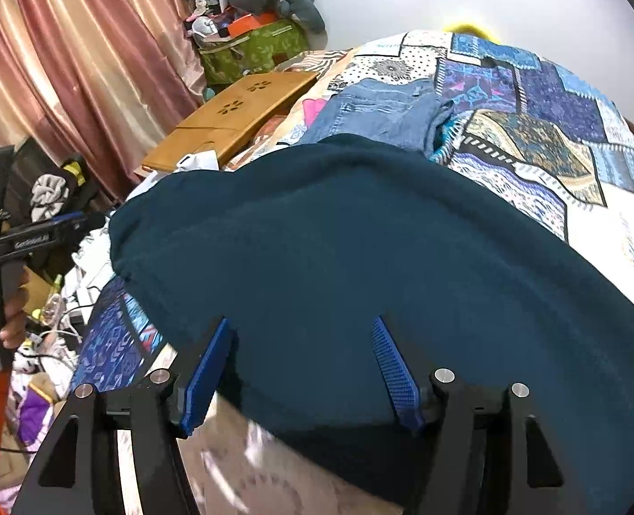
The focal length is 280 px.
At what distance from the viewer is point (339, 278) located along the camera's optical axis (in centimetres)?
16.1

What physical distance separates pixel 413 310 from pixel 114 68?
1.80 meters

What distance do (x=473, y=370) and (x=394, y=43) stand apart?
0.79 m

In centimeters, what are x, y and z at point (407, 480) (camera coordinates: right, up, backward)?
(3.8, -9.0, -8.0)

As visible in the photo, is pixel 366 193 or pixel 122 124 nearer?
pixel 366 193

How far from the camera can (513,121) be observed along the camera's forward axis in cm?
29.9

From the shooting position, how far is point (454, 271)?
15.1 cm

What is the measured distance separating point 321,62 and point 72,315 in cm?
109.9

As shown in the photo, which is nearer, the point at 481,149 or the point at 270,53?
the point at 481,149

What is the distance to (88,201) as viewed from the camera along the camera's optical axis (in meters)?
0.93

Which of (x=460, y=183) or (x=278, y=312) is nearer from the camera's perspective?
(x=278, y=312)

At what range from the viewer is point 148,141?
1.30 meters

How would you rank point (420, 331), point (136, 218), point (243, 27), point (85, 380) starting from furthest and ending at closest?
point (243, 27) > point (136, 218) > point (85, 380) > point (420, 331)

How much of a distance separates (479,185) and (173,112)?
173.9 cm

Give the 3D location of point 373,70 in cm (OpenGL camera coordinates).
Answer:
(13.8, 43.6, -53.2)

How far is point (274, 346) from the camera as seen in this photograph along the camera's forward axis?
0.13 metres

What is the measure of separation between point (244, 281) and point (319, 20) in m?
1.73

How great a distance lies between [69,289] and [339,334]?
82.6 cm

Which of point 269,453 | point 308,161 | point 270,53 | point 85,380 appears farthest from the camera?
point 270,53

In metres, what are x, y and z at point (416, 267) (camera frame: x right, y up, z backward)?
(0.059, -0.006, -0.156)

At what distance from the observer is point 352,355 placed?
12.6cm

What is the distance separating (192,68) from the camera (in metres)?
1.36

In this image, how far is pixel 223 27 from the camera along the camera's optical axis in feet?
3.67
